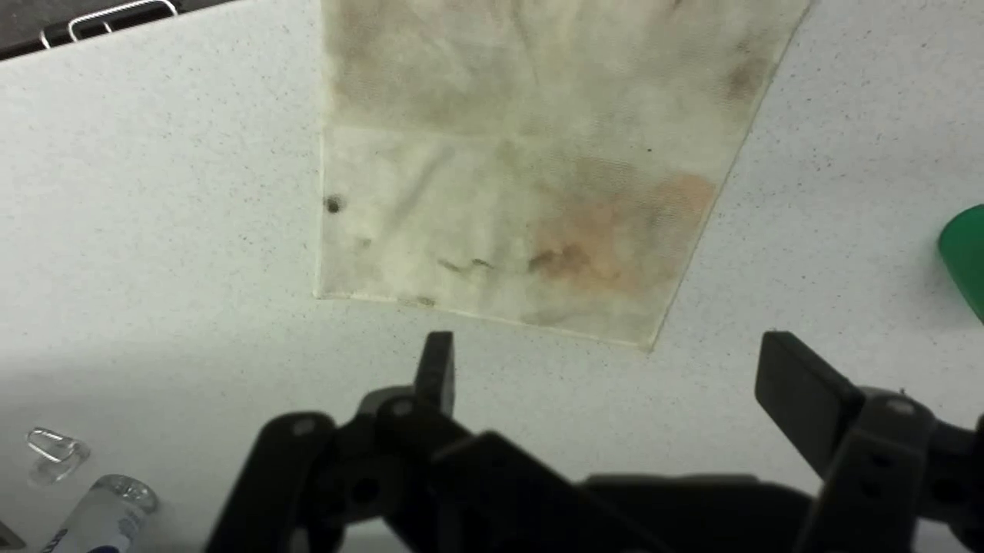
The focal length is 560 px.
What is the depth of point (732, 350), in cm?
48.9
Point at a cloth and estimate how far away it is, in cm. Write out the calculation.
Position in the image: (538, 120)
Edges: (323, 163), (725, 173)
Apparent size = √((725 − 323)² + (173 − 163)²) = 402 px
Actual size ≈ 29.2 cm
Distance from the camera = focal length × actual size / apparent size = 560 × 29.2 / 402 = 40.7 cm
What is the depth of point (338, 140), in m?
0.411
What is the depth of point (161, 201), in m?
0.454
